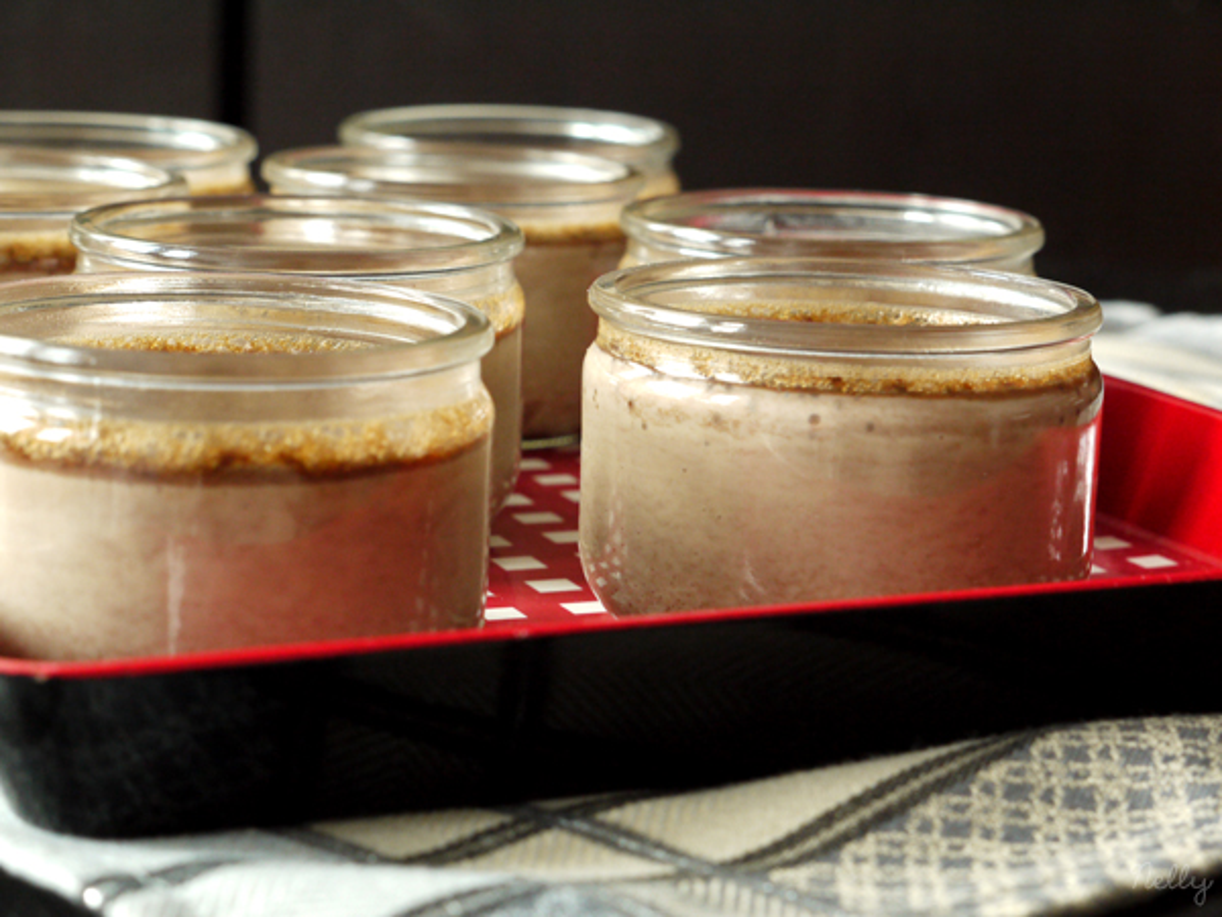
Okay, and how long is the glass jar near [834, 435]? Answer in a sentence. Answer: The overall length of the glass jar near [834, 435] works out to 2.9 inches.
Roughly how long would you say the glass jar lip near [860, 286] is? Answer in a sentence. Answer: From one end to the other, the glass jar lip near [860, 286] is roughly 3.0 inches.
